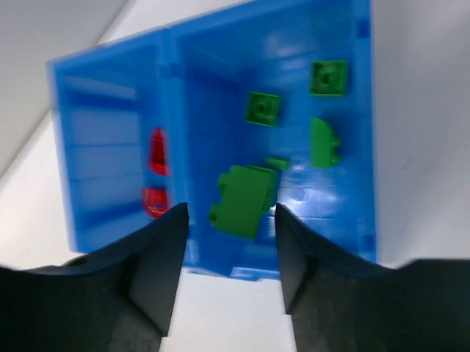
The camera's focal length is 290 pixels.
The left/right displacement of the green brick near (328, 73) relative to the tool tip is 8.8 cm to the right.
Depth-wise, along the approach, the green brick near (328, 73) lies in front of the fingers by 17.0 cm.
